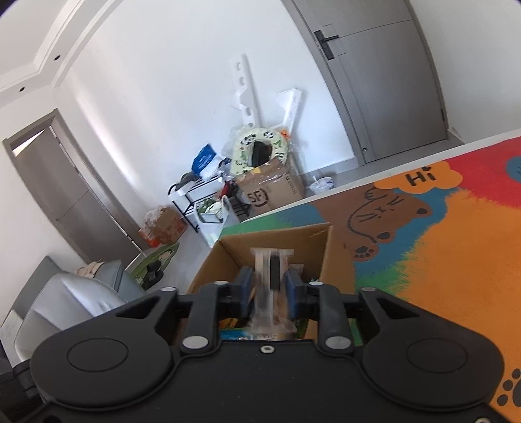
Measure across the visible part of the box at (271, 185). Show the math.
Physical size ≈ 39.8 cm
Edge pixels: (247, 198), (296, 174)
Size in pixels = √((296 − 247)² + (198 − 174)²) = 55 px
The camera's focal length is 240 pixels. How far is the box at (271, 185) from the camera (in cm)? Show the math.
Distance from the camera = focal length × physical size ÷ size in pixels = 240 × 39.8 ÷ 55 = 173.7 cm
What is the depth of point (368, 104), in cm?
152.1
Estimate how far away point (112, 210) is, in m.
2.287
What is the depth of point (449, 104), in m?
1.265
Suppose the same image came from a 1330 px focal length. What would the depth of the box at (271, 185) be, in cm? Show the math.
Distance from the camera = focal length × physical size ÷ size in pixels = 1330 × 39.8 ÷ 55 = 962.4 cm
